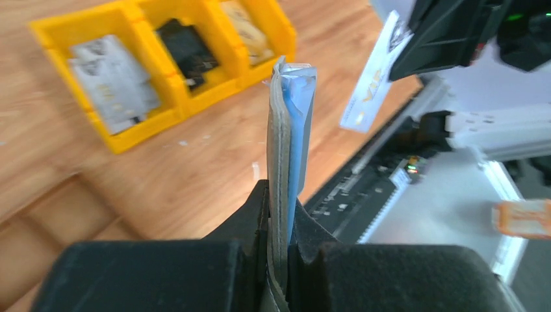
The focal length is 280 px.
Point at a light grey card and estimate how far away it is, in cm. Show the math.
Position in the image: (114, 81)
Opposite edges: (90, 41), (139, 121)
Span in pixels = sqrt((139 - 90)^2 + (121 - 41)^2) = 94 px
Real span: about 13.7 cm
Distance from the camera = focal length * real span / span in pixels = 280 * 13.7 / 94 = 40.8 cm
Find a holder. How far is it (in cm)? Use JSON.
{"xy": [290, 123], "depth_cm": 7.4}
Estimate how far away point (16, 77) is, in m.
0.39
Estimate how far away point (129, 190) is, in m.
0.42
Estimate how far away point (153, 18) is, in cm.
44.9
